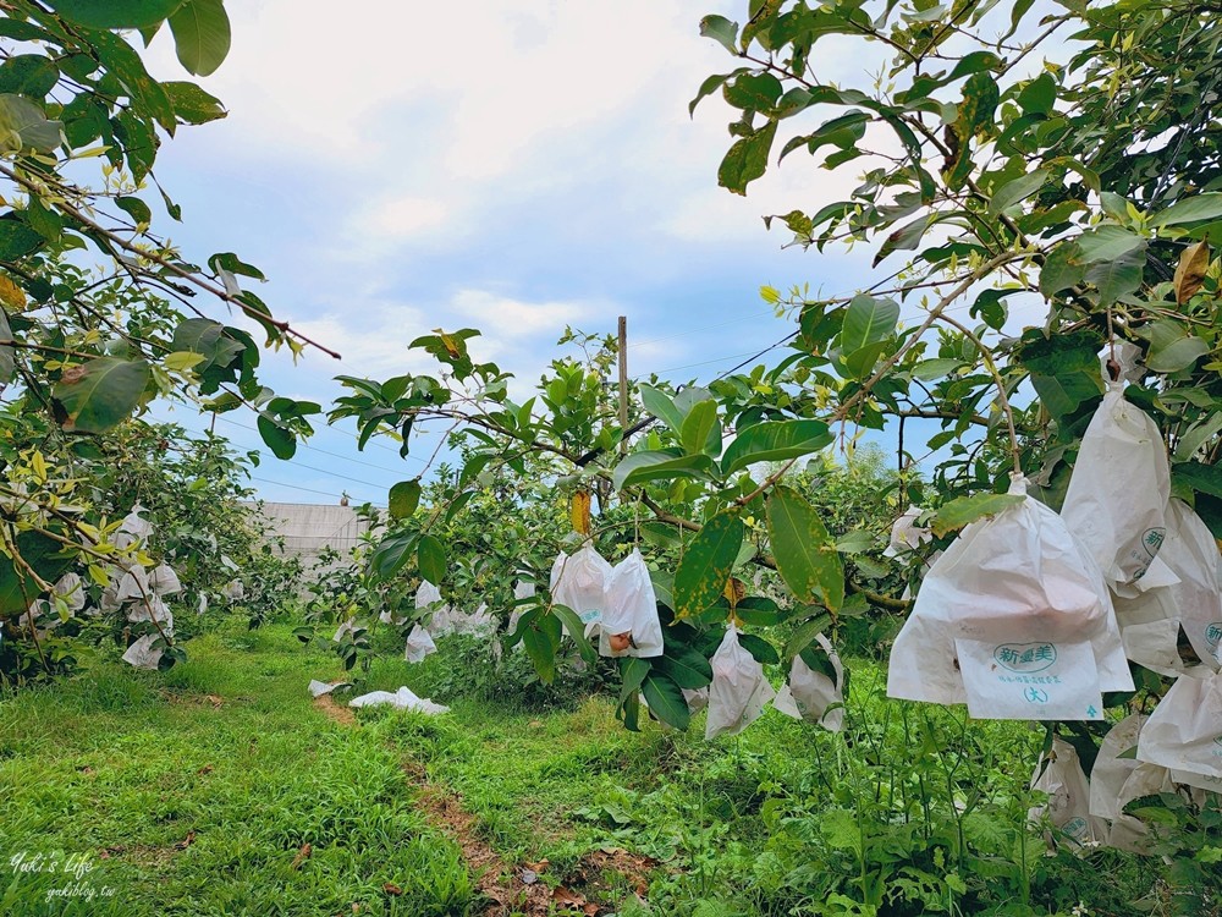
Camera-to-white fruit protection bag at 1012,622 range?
86.7 centimetres
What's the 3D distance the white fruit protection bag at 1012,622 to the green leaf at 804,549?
24.1 centimetres
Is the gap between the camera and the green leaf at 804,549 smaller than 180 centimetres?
yes
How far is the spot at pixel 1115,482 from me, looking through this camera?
94.0 centimetres
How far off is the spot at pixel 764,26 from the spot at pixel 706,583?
64.4 centimetres
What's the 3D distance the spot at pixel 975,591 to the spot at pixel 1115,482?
21.9 centimetres
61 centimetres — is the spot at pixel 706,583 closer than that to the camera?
no
